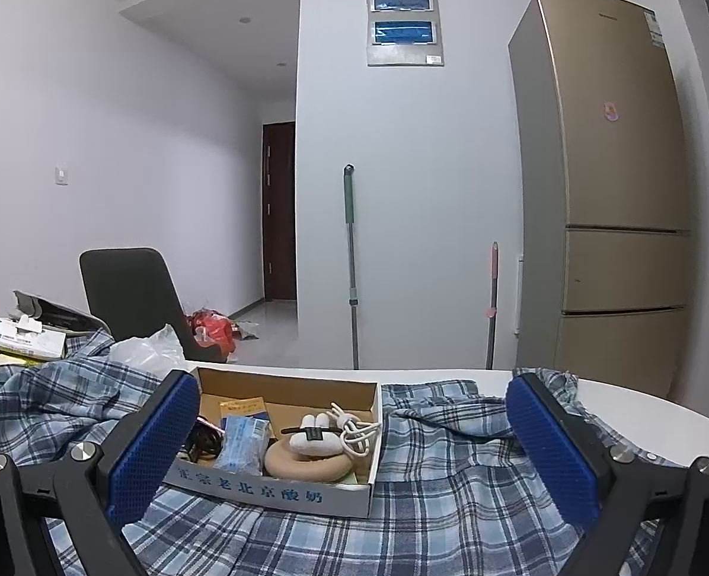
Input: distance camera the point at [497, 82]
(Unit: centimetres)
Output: 129.3 centimetres
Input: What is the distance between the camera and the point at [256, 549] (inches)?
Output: 8.3 inches
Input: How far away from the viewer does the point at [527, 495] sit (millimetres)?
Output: 254 millimetres
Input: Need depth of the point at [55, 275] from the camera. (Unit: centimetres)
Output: 143.6 centimetres
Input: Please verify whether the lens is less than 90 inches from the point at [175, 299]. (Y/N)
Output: Y
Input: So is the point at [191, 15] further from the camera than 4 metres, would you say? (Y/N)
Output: N
